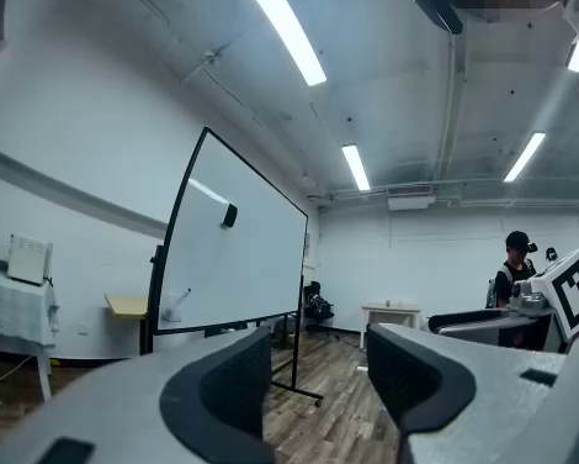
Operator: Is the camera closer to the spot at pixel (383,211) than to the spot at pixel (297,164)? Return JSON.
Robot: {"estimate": false}
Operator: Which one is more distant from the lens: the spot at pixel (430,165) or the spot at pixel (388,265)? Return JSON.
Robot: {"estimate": "spot at pixel (388,265)"}
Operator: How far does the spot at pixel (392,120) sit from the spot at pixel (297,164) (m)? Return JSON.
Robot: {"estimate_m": 1.74}
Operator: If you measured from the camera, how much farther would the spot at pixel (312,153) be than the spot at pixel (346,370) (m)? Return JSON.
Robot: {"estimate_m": 1.34}
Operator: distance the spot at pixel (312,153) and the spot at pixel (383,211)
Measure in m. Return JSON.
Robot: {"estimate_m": 2.30}
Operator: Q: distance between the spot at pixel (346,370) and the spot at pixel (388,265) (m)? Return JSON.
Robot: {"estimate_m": 2.60}
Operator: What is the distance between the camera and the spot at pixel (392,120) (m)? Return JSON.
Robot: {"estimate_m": 2.24}
